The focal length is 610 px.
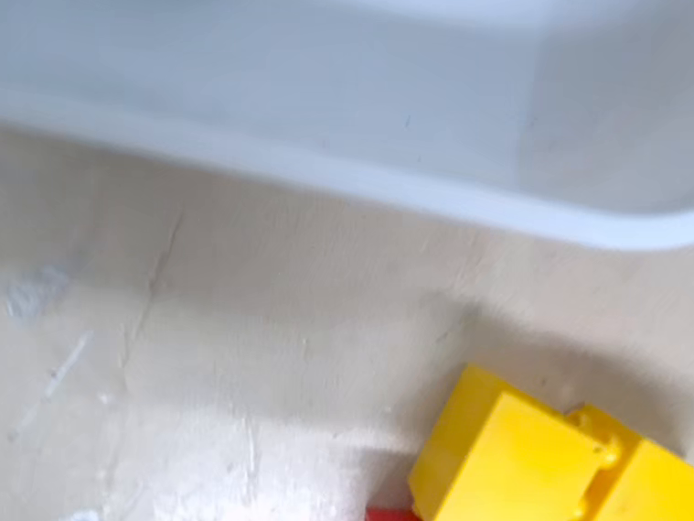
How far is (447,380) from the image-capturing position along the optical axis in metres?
0.18

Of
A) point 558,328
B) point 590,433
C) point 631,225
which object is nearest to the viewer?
point 631,225

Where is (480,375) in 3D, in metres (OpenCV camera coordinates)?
(0.036, 0.030, 0.167)

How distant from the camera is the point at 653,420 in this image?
0.19m

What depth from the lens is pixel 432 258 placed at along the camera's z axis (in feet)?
0.58

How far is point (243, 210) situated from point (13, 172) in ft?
0.20

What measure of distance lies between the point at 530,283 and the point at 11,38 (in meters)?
0.15

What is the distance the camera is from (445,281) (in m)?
0.18

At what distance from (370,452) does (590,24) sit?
0.410 feet

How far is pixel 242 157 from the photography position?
0.10 m

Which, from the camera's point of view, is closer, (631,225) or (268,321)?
(631,225)

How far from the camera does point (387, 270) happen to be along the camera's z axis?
0.581 ft

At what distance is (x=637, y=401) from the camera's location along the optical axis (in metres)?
0.19

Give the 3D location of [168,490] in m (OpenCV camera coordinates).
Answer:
(-0.054, 0.065, 0.175)

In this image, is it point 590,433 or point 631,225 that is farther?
point 590,433

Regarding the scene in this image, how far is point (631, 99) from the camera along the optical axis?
170 millimetres

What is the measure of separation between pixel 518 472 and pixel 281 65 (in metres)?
0.12

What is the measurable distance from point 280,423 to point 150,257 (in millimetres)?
58

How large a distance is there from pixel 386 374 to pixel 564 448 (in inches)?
2.07

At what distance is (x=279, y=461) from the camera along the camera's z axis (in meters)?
0.18

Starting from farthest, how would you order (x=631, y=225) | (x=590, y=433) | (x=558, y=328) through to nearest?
(x=558, y=328) > (x=590, y=433) > (x=631, y=225)

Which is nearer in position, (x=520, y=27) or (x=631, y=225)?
(x=631, y=225)

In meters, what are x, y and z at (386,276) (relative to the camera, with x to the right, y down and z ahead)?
(0.011, 0.005, 0.177)
